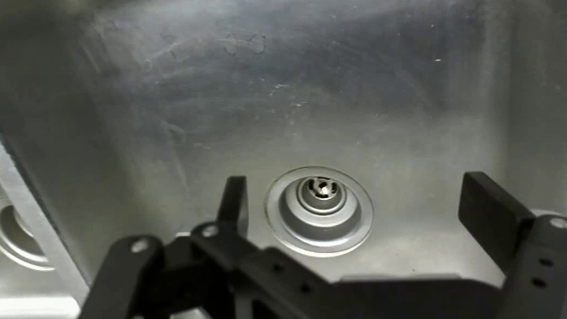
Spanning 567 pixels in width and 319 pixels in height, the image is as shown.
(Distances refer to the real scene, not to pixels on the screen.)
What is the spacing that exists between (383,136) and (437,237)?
120 millimetres

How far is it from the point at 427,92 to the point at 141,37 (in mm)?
246

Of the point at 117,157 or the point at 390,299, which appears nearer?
the point at 390,299

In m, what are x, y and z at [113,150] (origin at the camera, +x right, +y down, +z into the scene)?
(-0.159, -0.008, 0.370)

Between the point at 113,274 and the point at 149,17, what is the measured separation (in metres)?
0.28

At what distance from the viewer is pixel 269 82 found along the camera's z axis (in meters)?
0.34

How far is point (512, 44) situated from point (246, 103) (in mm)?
215

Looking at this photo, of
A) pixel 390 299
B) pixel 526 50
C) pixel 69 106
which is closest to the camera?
pixel 390 299

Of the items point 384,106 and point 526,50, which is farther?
point 384,106

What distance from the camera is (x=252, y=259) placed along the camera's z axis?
0.316 ft

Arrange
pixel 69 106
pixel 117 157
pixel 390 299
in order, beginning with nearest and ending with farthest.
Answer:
pixel 390 299
pixel 69 106
pixel 117 157

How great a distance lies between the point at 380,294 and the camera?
9.3 centimetres

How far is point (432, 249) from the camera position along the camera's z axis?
1.306 ft

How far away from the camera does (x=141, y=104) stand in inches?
14.58

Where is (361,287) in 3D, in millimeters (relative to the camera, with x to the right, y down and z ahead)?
(19, 30, 96)

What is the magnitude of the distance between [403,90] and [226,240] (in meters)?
0.26

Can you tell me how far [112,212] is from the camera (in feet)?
1.19

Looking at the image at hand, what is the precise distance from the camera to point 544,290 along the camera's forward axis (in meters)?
0.09

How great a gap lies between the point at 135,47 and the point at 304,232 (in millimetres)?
243

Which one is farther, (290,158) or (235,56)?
(290,158)

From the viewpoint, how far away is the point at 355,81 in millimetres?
333

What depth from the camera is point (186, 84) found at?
355mm

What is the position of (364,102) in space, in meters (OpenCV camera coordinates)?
(0.069, -0.049, 0.340)
